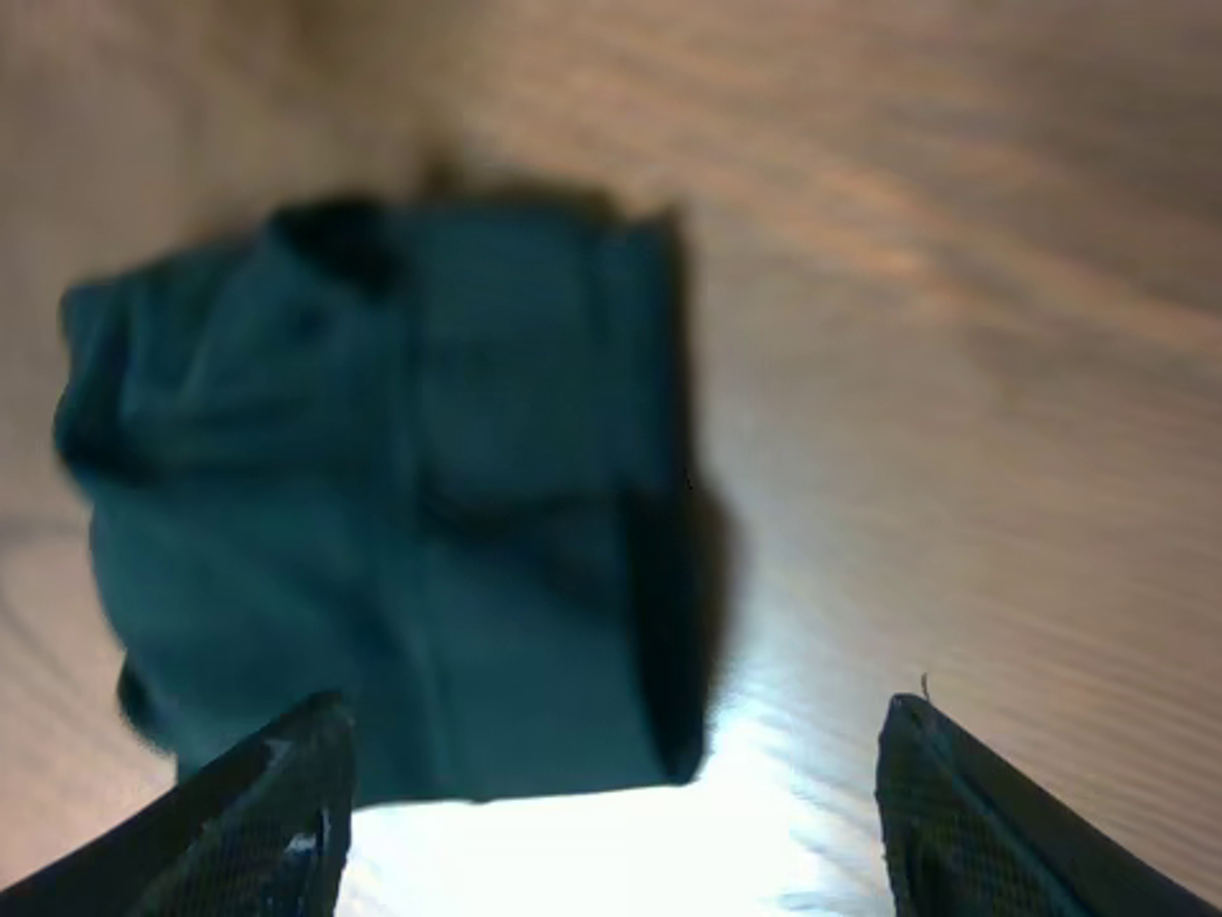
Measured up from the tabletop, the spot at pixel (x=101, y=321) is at 0.049 metres.
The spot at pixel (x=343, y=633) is 0.052 metres above the tabletop.
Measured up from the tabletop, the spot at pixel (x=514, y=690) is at 0.045 metres.
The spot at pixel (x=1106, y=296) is 0.000 metres above the tabletop.
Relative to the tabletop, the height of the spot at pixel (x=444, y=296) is 0.033 metres.
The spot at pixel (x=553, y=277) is 0.025 metres above the tabletop.
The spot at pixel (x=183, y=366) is 0.050 metres above the tabletop.
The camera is 0.267 metres above the tabletop.
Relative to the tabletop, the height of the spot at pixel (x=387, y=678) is 0.050 metres.
